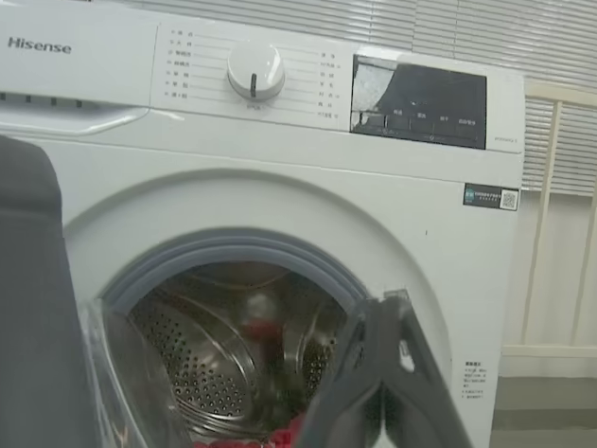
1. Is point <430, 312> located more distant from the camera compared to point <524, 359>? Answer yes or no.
No
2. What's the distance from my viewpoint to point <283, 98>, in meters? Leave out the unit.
0.476
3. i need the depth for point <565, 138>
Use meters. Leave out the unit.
1.395
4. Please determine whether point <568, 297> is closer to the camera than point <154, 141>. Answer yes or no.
No
